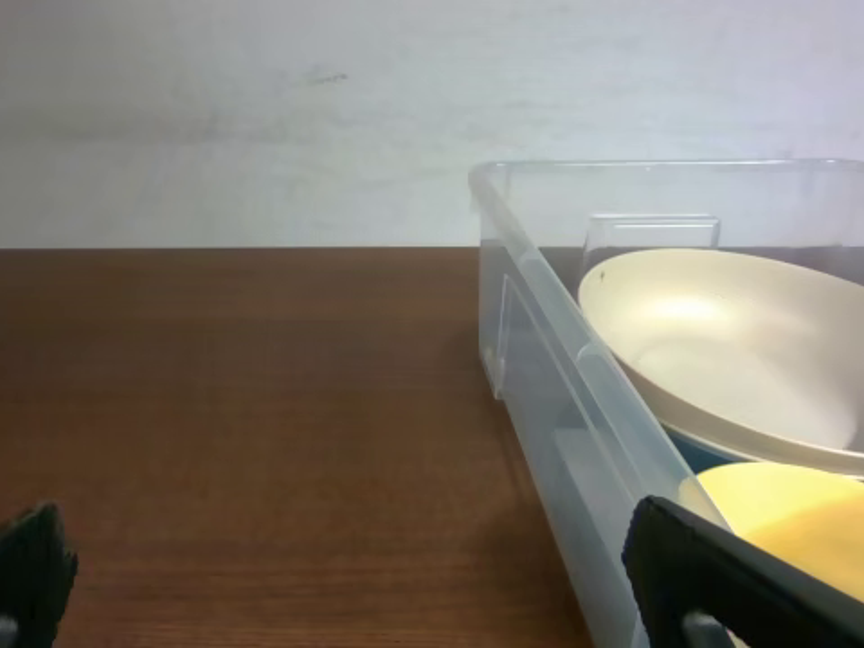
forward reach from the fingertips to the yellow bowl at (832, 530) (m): 0.108
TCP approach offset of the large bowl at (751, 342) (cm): 27.4
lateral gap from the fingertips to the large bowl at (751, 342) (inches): 10.5 right
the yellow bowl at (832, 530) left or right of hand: right
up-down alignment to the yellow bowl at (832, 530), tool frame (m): 0.109 down
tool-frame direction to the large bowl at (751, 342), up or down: down
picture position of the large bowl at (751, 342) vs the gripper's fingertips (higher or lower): higher
